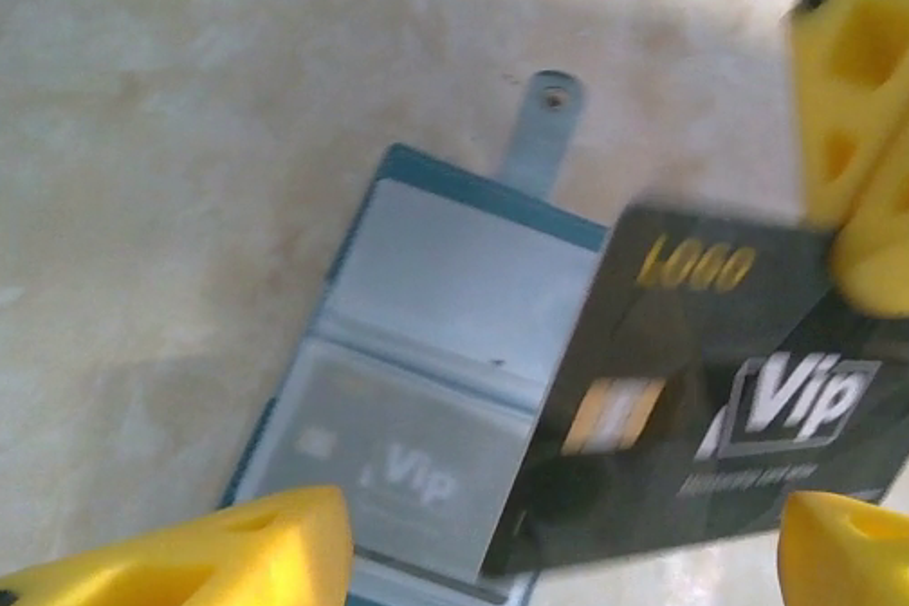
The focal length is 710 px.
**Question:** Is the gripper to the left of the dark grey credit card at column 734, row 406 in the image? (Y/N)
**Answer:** Y

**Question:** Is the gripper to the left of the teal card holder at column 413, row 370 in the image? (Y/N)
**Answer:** N

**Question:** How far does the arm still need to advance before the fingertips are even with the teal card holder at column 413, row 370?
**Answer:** approx. 131mm

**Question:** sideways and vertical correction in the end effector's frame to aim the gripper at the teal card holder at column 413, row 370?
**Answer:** 51mm to the left / 65mm down

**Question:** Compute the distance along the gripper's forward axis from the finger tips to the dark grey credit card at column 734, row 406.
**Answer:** approx. 8mm

